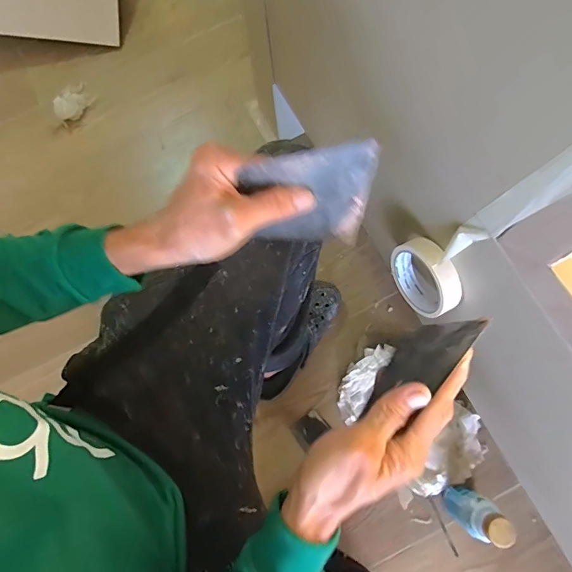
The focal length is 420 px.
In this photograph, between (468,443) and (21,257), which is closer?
(21,257)

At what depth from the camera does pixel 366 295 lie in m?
0.871

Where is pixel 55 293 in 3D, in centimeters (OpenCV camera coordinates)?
(-18.7, 0.6, 34.5)

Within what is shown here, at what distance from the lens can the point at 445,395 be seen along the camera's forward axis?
0.284 m

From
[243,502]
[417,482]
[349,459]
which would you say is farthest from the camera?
[417,482]

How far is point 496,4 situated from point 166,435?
0.886m

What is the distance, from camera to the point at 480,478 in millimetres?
766

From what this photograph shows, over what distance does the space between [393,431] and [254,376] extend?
8.25 inches

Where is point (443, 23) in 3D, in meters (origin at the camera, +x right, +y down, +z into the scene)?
(0.291, -0.486, 0.785)

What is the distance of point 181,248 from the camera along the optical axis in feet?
1.014

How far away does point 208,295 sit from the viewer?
0.436 m

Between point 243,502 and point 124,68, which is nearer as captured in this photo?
point 243,502

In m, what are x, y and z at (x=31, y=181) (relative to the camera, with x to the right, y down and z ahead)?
(-0.609, -0.249, 1.013)

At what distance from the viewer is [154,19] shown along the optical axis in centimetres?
108.9

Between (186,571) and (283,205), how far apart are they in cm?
33.7

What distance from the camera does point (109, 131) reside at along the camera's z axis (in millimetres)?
1010

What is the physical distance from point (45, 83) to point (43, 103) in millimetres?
53

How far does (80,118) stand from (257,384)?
33.96 inches

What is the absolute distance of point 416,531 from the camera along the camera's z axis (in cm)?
73.3

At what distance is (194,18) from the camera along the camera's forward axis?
1.093m

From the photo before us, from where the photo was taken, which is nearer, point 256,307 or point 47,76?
point 256,307

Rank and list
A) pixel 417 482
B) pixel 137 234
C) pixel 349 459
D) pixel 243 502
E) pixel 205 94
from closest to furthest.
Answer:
pixel 349 459
pixel 137 234
pixel 243 502
pixel 417 482
pixel 205 94

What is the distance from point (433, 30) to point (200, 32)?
1.955ft
